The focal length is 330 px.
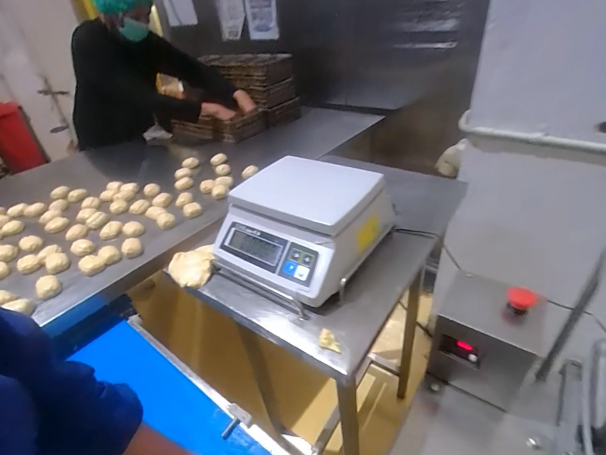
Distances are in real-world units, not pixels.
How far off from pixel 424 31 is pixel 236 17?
51.19 inches

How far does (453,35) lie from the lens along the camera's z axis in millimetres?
1174

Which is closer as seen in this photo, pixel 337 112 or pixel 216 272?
pixel 216 272

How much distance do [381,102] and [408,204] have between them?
55.98 inches

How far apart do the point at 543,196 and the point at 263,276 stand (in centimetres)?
84.2

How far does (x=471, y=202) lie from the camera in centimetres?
106.5

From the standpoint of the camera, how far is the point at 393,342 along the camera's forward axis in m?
1.669

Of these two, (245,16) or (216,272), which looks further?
(245,16)

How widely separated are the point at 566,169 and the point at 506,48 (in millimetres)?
340

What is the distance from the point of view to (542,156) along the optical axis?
0.859 meters

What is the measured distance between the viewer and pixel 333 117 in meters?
1.587

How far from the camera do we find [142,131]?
1.661 metres

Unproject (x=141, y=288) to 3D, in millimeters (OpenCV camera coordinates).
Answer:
(-917, 348, 1871)

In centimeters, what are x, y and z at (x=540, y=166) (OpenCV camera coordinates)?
(63.3, -16.4, 88.0)

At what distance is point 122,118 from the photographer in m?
1.667

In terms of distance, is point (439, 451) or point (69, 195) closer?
point (439, 451)

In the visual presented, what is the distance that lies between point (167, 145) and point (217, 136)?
309 mm

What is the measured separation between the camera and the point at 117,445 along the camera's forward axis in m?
0.332

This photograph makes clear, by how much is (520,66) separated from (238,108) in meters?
1.128

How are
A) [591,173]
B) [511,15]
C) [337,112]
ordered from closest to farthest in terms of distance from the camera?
[511,15], [591,173], [337,112]

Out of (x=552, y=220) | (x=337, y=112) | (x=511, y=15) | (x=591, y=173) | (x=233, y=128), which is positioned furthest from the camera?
(x=337, y=112)

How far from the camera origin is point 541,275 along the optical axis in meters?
1.037

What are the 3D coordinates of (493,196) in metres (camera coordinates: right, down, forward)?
(0.586, -0.094, 1.014)
